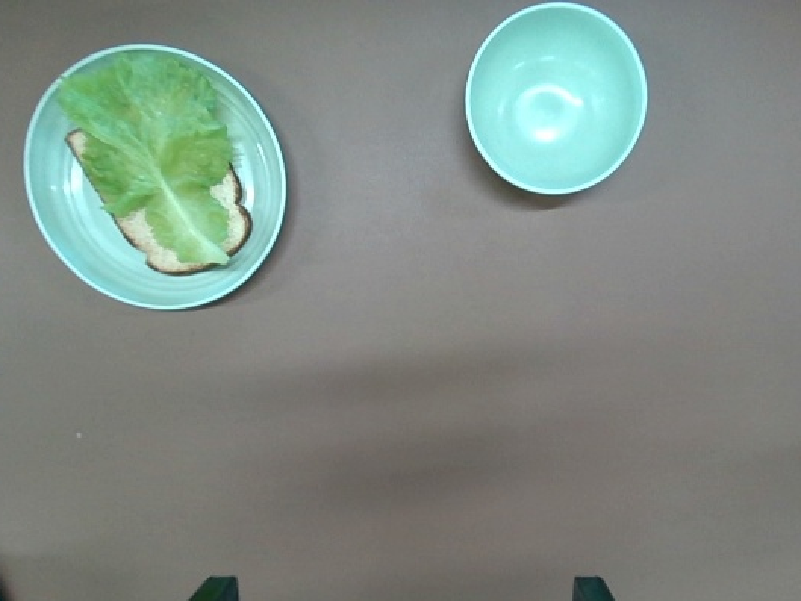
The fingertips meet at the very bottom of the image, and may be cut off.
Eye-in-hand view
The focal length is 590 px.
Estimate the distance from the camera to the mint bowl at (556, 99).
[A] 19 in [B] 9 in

[A]

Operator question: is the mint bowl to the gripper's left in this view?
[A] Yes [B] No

[B]

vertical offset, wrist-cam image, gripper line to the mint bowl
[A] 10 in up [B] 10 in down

[A]

